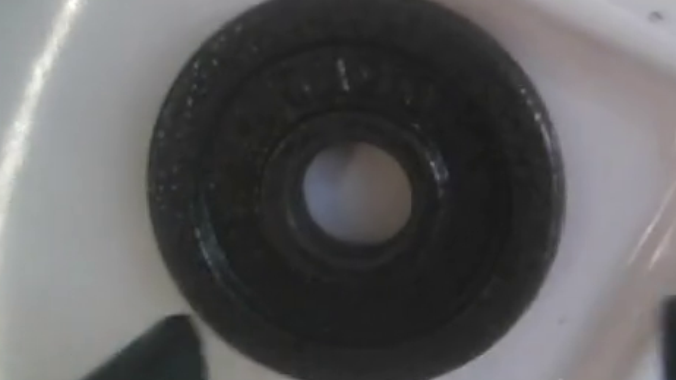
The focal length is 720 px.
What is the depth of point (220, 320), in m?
0.164
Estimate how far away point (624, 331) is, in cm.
16.2
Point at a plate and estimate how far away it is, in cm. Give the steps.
Location: (467, 107)
Opposite edges: (148, 187), (564, 187)
Span in pixels = 564 - 148 = 416 px
Physical span ≈ 9.1 cm
Distance from the camera = focal length × physical span / span in pixels = 720 × 9.1 / 416 = 15.8 cm
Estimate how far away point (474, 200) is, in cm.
15.7
